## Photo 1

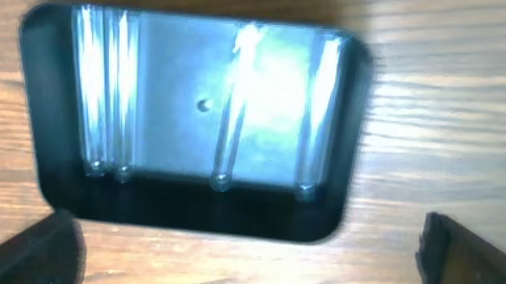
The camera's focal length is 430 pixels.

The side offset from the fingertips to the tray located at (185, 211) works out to four centimetres to the left.
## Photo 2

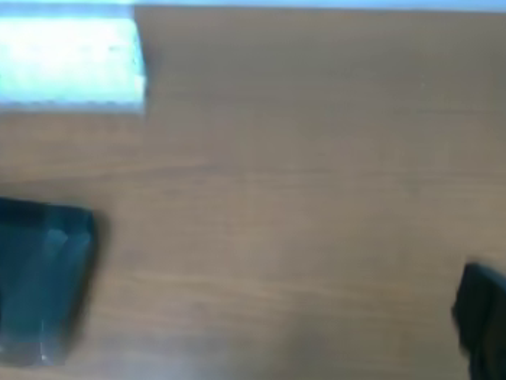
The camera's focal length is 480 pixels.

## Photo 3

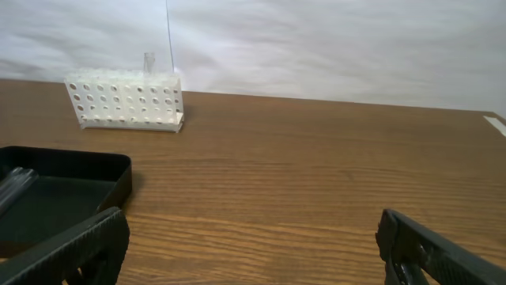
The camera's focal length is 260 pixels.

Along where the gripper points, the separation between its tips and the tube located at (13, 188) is eighteen centimetres.
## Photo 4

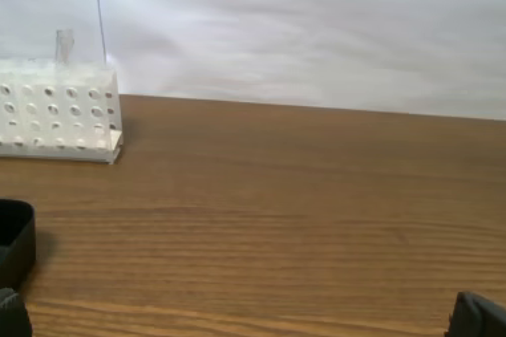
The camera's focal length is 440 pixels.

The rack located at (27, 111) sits forty-two centimetres from the gripper's fingertips.
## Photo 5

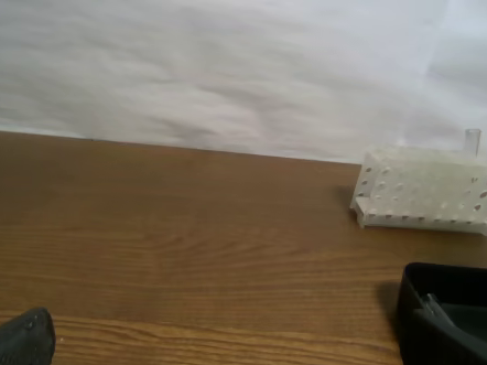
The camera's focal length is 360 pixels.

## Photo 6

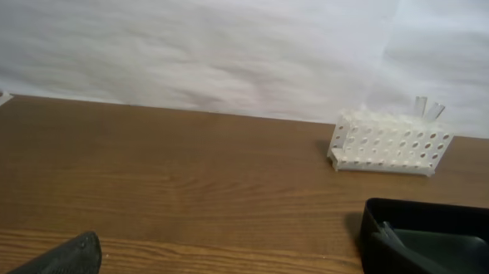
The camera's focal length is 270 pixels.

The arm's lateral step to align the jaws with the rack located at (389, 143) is twenty-five centimetres to the right.
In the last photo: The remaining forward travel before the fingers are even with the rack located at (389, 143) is thirty-five centimetres.
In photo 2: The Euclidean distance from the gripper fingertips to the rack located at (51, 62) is forty-four centimetres.
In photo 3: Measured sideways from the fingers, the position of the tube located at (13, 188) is thirty-one centimetres to the left.
